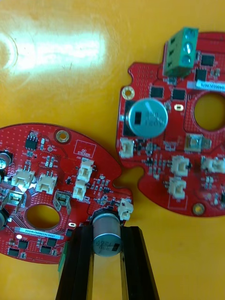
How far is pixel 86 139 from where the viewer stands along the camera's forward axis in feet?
0.30

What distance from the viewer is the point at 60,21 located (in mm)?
88

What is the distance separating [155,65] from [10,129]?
0.08 meters

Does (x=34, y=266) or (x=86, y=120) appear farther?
(x=34, y=266)

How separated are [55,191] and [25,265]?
2.83 inches

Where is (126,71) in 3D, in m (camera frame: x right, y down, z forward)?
(0.009, -0.037, 0.093)

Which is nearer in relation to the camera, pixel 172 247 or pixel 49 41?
pixel 49 41

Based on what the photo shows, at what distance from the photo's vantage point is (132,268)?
76 mm

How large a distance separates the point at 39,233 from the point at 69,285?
0.05 metres

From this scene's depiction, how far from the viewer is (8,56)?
92 mm

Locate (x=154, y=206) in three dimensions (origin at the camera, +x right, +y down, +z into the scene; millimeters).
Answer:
(28, 37, 113)

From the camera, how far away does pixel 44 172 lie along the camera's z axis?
0.10 meters

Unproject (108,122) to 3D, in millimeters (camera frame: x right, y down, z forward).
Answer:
(1, -12, 100)

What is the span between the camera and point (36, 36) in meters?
0.09

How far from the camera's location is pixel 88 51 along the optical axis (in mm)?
91

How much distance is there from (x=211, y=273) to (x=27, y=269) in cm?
12.8

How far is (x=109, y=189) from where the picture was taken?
99mm

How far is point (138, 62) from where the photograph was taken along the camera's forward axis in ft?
0.29

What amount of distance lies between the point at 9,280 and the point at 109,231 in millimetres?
98

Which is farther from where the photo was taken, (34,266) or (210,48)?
(34,266)

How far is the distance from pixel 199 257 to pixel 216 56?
123 mm
